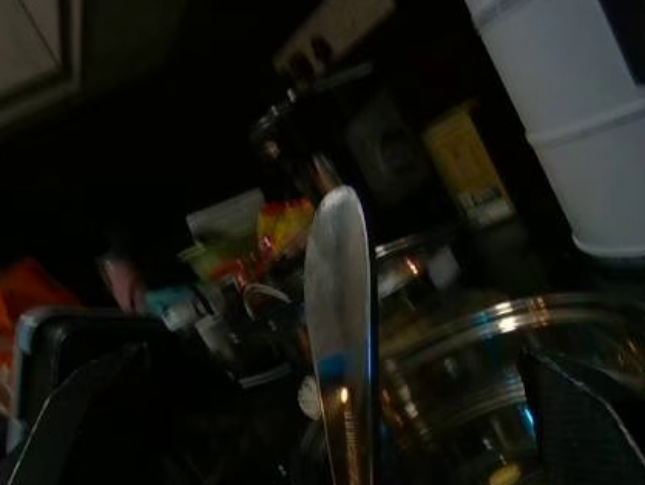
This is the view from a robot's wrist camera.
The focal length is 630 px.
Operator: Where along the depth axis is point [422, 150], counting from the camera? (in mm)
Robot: It's roughly 808 mm from the lens.
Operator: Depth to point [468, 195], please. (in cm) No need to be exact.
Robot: It's 81 cm away.
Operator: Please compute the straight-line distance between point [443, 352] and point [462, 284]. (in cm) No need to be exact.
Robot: Straight line: 16 cm.
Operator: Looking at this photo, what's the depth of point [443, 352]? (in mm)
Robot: 333 mm or so.
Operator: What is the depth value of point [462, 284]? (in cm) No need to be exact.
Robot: Close to 49 cm.
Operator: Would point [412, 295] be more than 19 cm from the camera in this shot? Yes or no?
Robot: yes
